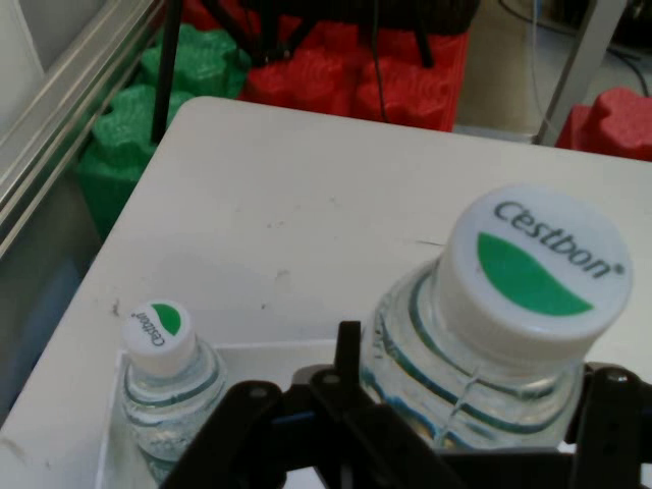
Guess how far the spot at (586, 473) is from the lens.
10.2cm

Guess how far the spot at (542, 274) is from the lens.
11.5cm

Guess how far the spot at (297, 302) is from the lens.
53.3cm

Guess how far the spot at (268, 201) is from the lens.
60.9cm

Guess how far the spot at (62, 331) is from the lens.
50.8cm

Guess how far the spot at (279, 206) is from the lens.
60.5cm

